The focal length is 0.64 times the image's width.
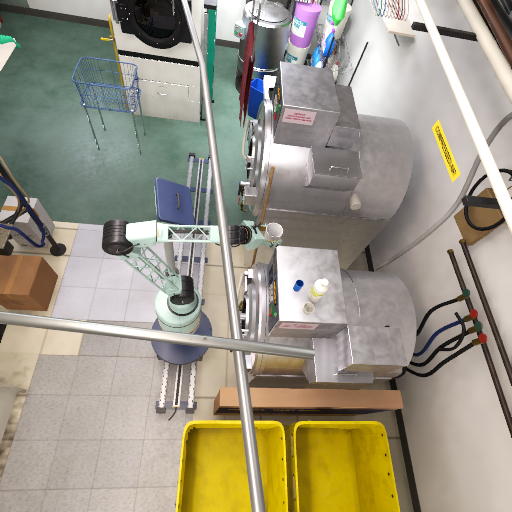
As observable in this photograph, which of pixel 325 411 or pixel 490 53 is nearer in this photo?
pixel 490 53

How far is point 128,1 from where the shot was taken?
306.1cm

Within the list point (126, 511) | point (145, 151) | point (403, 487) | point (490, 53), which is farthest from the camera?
point (145, 151)

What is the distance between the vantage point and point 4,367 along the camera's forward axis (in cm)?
262.7

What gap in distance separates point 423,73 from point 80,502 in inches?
168.76

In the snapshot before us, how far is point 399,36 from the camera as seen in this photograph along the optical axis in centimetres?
334.2

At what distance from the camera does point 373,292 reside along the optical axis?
2.16 metres

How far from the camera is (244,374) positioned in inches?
38.10

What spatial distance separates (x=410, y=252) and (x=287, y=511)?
2136 millimetres

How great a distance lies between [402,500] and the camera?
2620 millimetres

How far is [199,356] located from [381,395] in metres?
1.36

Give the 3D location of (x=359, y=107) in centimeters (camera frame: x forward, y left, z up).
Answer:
(417.4, -129.8, 186.2)

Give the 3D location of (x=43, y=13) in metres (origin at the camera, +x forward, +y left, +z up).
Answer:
(4.788, 3.057, 3.488)

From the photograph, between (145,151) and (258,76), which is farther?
(258,76)

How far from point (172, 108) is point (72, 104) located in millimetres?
1230

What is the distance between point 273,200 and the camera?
8.168 feet

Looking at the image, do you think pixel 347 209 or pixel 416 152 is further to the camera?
pixel 416 152

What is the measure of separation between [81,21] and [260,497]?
6.27m

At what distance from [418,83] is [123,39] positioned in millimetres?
2914

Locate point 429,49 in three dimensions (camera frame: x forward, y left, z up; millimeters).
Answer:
(2838, -1479, 1761)

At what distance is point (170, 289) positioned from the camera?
1.82 meters

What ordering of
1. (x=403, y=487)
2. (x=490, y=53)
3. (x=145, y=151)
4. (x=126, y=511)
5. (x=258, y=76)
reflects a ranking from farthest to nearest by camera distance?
(x=258, y=76)
(x=145, y=151)
(x=403, y=487)
(x=126, y=511)
(x=490, y=53)

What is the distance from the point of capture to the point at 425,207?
273.6 cm
